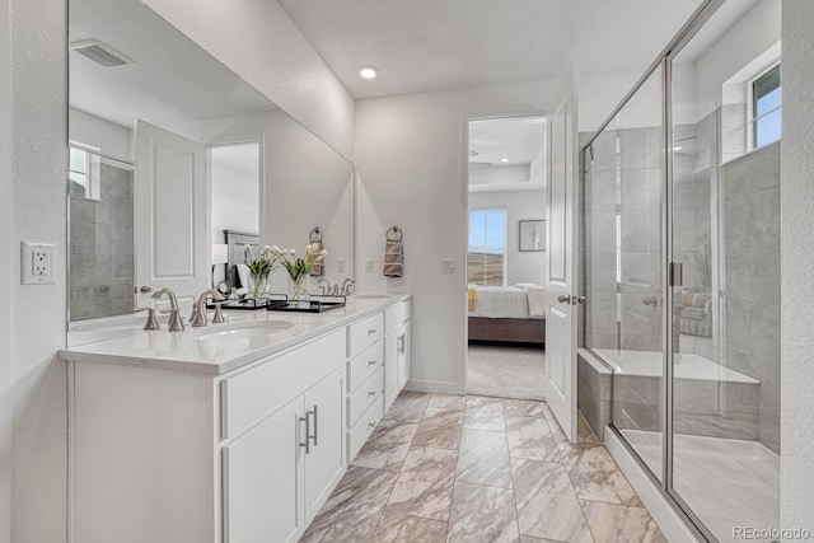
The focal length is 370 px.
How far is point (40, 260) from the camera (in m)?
0.99
